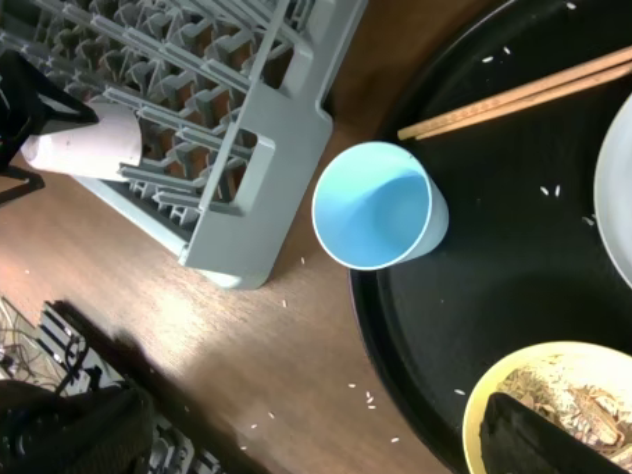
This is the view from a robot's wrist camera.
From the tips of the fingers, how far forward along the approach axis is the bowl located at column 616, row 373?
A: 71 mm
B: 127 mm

B: 127 mm

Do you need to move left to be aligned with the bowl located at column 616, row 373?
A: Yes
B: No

B: No

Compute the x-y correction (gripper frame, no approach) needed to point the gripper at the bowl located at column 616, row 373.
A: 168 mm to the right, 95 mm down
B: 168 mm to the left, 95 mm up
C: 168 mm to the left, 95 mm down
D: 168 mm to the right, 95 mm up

A: 168 mm to the right, 95 mm down

